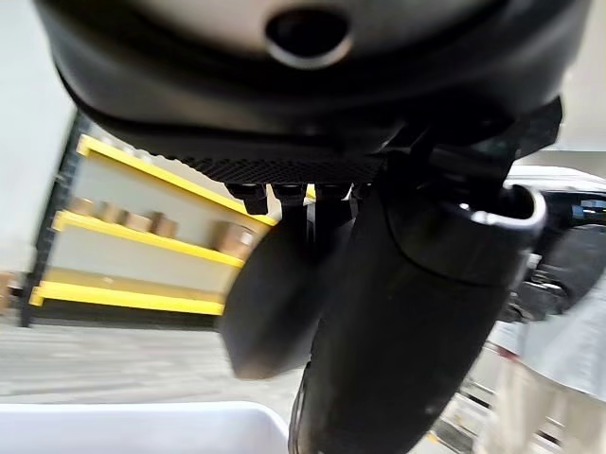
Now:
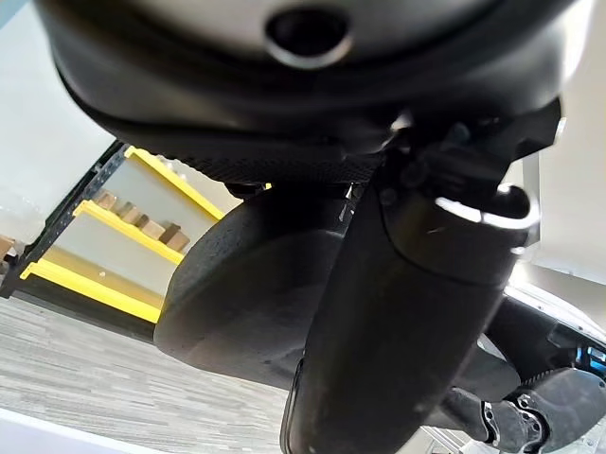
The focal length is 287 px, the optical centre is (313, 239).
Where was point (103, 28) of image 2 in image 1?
on the gripper
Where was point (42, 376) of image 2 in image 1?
[91, 383]
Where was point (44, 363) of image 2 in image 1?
[88, 372]
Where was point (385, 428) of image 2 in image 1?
on the gripper
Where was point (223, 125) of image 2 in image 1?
on the gripper
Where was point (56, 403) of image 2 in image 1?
[113, 401]
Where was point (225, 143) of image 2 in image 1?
on the gripper
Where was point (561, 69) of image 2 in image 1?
on the gripper
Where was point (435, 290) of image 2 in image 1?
on the gripper
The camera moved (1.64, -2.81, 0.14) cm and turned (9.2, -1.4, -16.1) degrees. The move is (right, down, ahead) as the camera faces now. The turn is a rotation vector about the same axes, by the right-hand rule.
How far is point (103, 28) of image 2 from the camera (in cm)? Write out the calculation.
Same point in image 1: it moves with the camera, so can't triangulate
Estimated depth: about 5.2 cm
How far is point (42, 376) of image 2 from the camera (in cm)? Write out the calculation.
Same point in image 1: (91, 383)
Lens distortion: small
With the camera's turn undone = (91, 383) rotated by (-9.2, 1.4, 16.1) degrees = (46, 368)
Parallax in y = 368 - 376 = -8 px, too small to triangulate
Estimated depth: about 96.5 cm
